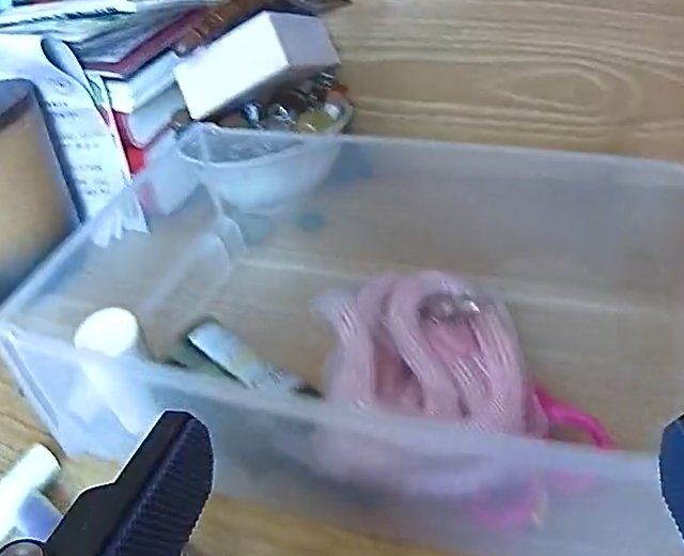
(1) pixel (276, 150) further than 0.15 metres from cam
Return a boolean.
Solution: True
(2) pixel (530, 265) further than 0.2 metres from cam
Return a boolean.
Solution: True
(3) pixel (496, 545) further than 0.3 metres from cam
Return a boolean.
Solution: False
(4) pixel (433, 168) further than 0.7 metres from cam
Return a boolean.
Solution: False
(5) pixel (3, 262) further than 0.8 metres from cam
Return a boolean.
Solution: False
(6) pixel (65, 160) further than 0.2 metres from cam
Return a boolean.
Solution: True
(7) Pixel (559, 434) is how far from the camera, in m?
Solution: 0.241
(8) Find the real distance, not the image one, between pixel (433, 168) and pixel (559, 434). Report lengths in m.
Solution: 0.131
